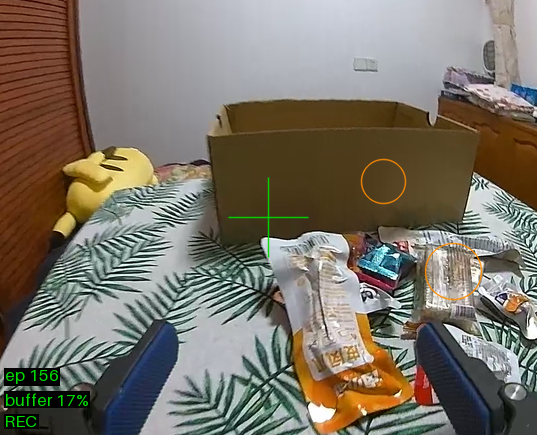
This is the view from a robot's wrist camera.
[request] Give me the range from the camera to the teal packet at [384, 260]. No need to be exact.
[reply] 260 mm
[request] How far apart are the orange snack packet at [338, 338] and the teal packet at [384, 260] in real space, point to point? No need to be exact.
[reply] 92 mm
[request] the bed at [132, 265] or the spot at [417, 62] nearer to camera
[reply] The bed at [132, 265]
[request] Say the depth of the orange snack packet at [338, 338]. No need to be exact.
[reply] 197 mm
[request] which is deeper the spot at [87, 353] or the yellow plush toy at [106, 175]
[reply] The yellow plush toy at [106, 175]
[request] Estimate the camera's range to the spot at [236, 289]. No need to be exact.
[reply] 289 mm
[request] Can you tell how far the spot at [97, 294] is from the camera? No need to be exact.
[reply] 288 mm
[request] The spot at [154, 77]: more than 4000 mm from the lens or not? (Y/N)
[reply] N
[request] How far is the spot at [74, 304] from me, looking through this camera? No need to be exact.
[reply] 273 mm
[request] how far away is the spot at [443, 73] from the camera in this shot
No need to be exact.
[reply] 1982 mm
